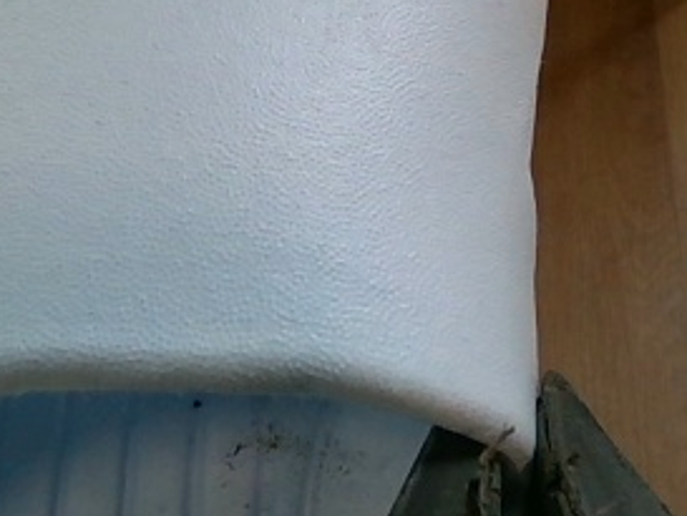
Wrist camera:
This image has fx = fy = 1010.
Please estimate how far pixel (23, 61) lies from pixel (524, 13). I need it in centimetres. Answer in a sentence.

The Euclidean distance from pixel (23, 61) to pixel (524, 13) measures 5.3 cm.

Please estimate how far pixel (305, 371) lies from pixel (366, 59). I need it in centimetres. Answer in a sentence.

The Euclidean distance from pixel (305, 371) to pixel (366, 59) measures 3.1 cm.

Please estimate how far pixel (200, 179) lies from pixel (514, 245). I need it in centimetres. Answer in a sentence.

The Euclidean distance from pixel (200, 179) to pixel (514, 245) measures 3.0 cm.

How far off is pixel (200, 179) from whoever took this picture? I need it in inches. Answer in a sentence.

Relative to the camera, pixel (200, 179) sits at a depth of 3.4 in.

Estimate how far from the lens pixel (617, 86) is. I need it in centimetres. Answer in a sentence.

Along the camera's viewing axis, pixel (617, 86) is 66.8 cm out.

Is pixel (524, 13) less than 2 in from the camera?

nope

